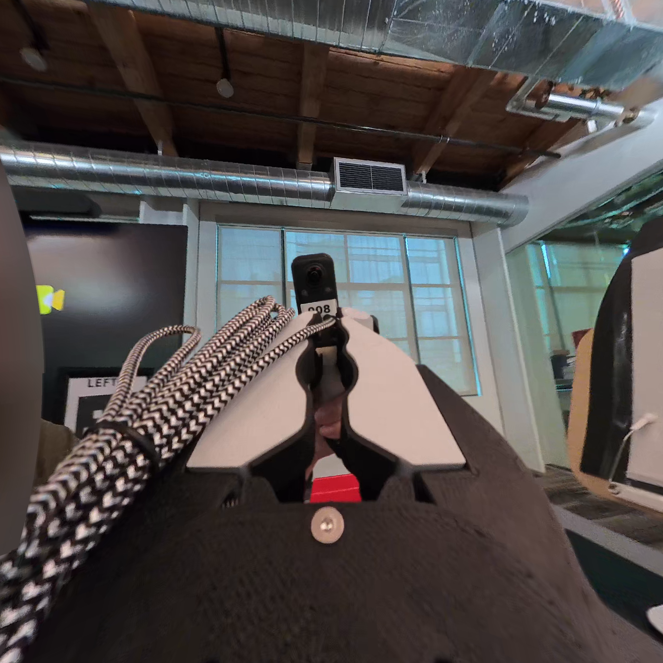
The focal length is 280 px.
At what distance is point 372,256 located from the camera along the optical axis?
3.450 m

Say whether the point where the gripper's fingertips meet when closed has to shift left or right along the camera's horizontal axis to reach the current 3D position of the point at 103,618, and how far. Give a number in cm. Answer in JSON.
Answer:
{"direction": "left", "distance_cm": 3.2}

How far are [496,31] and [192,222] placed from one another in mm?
2643

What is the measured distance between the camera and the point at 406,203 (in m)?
2.767

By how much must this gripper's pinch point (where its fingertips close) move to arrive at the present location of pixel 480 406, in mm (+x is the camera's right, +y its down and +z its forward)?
(1741, 881, 3094)

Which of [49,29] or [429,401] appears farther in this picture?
[49,29]

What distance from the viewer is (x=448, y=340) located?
3.412 m

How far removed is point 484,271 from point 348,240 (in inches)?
68.47

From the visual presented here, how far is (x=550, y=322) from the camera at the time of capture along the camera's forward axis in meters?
3.749

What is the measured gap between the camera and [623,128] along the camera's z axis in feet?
7.163

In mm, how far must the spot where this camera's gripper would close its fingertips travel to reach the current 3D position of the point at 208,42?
2940

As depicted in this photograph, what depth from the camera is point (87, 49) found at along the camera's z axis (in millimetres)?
1972

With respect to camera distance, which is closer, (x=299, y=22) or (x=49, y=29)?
(x=299, y=22)

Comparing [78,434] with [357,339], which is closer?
[357,339]

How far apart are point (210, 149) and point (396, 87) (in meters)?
1.865

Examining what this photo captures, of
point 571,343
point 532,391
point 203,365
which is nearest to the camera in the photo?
point 203,365

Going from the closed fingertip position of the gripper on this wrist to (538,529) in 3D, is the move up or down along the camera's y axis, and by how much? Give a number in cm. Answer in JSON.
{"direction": "down", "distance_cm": 4.5}

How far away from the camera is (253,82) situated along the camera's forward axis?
2288mm

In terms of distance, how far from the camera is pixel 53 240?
51.85 inches

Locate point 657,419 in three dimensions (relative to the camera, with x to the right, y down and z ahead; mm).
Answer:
(366, 99, 312)

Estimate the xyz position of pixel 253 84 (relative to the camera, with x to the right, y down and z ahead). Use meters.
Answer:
(-0.648, -2.044, 2.305)

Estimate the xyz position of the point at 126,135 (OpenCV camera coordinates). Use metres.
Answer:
(-1.920, -1.836, 2.606)

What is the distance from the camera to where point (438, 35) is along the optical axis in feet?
4.740

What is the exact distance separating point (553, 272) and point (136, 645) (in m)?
5.112

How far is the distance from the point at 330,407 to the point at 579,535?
555mm

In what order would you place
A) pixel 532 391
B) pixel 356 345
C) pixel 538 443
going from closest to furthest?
pixel 356 345 → pixel 538 443 → pixel 532 391

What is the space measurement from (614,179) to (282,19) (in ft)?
8.881
